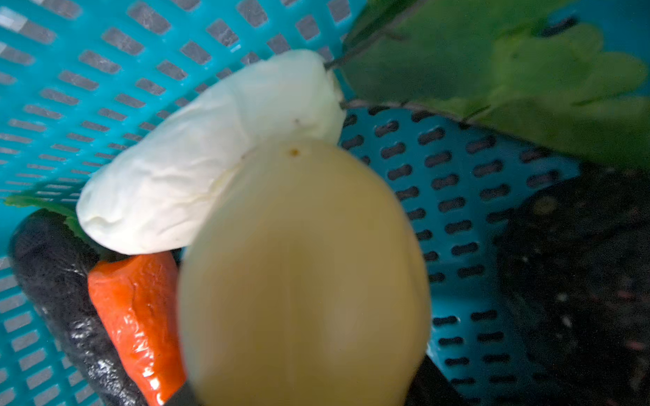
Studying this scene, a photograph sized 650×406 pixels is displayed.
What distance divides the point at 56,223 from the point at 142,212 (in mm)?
104

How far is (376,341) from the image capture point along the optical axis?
2.53 inches

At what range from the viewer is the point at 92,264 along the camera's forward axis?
0.13 m

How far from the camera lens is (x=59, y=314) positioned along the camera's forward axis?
0.415 feet

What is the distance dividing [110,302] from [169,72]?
11.1cm

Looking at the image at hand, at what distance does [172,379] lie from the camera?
0.12 meters

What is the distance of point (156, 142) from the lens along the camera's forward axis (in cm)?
8.2

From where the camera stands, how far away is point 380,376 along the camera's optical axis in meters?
0.06

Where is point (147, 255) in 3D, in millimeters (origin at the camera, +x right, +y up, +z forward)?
(-99, -27, 129)

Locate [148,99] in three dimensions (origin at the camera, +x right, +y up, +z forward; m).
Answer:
(-0.073, 0.040, 0.093)

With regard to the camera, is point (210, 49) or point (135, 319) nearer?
point (210, 49)

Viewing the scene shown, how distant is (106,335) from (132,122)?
11.3 centimetres

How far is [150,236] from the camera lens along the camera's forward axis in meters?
0.09

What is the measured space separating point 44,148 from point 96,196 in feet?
0.18

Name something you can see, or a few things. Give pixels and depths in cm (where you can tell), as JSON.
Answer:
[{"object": "yellow potato", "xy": [303, 285]}, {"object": "white radish", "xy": [205, 158], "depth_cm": 7.9}]

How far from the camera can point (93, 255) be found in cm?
13.6

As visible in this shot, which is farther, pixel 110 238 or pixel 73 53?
pixel 110 238
